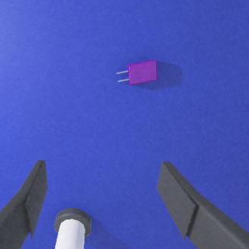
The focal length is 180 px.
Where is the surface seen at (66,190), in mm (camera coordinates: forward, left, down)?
(380, 133, 150)

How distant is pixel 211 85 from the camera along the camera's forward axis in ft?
1.124

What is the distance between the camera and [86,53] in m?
0.292

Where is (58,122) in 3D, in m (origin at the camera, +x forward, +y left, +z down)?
(0.323, 0.127, -0.004)

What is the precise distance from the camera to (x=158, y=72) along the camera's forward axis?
0.321m

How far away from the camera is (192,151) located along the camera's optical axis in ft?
1.262

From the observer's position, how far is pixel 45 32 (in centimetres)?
27.1

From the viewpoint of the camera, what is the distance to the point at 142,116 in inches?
13.55

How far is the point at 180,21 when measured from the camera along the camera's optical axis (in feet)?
0.987

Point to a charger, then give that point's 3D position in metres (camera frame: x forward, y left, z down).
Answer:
(141, 72), at (0.296, -0.021, -0.079)

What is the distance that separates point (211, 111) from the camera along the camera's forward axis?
0.360 meters
